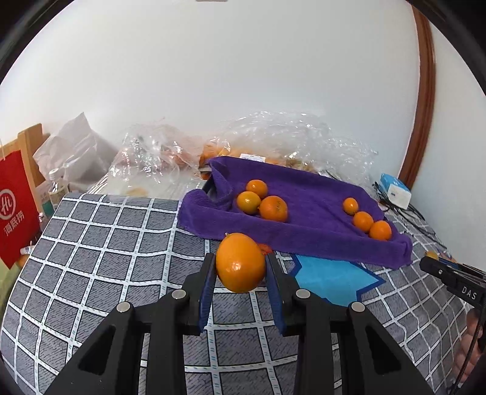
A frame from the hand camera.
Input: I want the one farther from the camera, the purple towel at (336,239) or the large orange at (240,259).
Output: the purple towel
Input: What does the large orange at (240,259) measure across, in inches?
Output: 1.1 in
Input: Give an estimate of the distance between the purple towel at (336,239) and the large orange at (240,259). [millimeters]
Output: 157 mm
